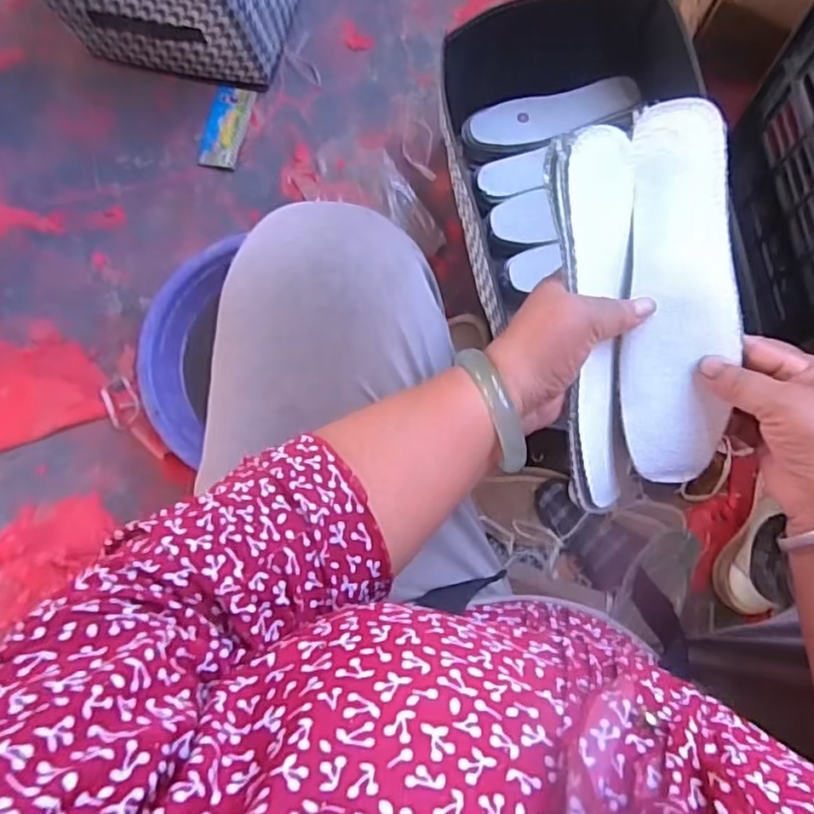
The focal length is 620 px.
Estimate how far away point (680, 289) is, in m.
0.374
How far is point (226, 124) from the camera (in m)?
0.884
